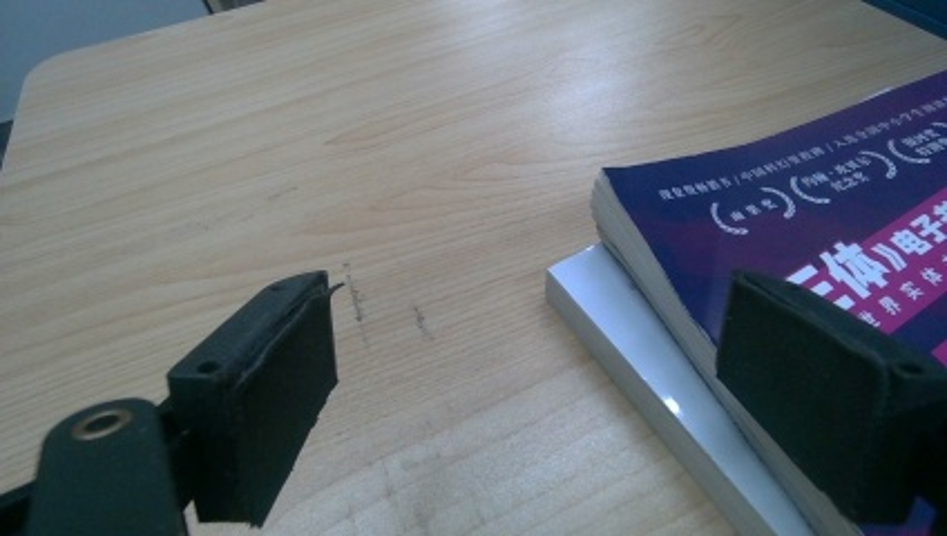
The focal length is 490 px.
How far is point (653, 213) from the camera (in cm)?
15.6
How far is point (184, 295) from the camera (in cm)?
19.4
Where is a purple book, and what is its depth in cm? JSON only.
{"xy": [805, 211], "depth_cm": 16.2}
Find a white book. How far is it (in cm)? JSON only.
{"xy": [637, 347], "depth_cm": 14.7}
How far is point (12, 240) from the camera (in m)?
0.220
